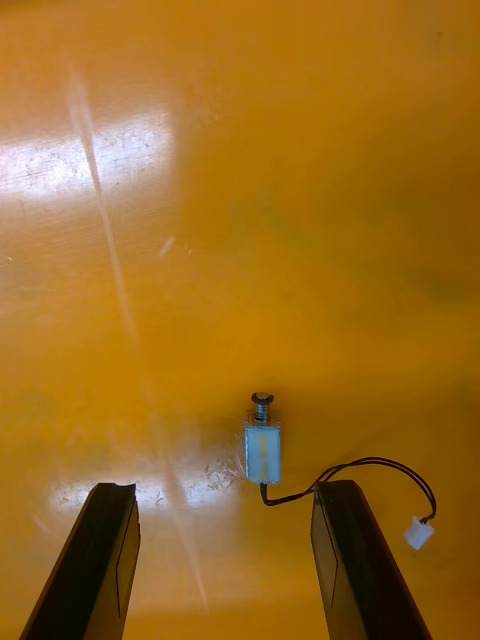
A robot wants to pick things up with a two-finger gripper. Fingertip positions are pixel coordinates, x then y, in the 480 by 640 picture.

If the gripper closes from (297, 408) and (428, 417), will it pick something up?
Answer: No

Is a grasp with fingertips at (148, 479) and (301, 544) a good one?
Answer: No

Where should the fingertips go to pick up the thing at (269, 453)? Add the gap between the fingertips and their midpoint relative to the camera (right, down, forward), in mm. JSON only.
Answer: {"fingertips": [[211, 440], [312, 441]], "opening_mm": 34, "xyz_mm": [10, 44, 131]}

